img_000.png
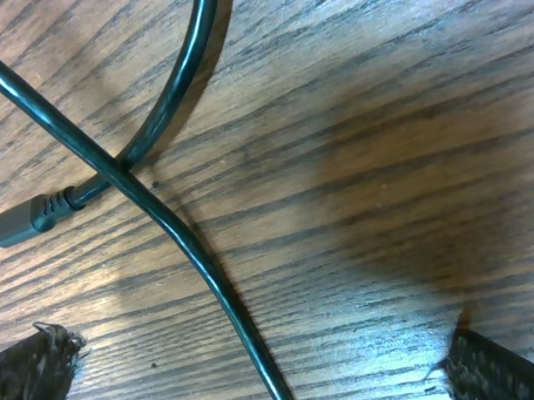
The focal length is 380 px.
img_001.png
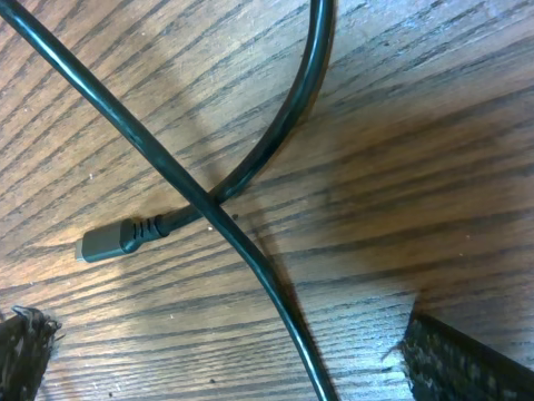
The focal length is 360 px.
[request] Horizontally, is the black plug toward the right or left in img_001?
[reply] left
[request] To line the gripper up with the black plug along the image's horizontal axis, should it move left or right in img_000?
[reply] left
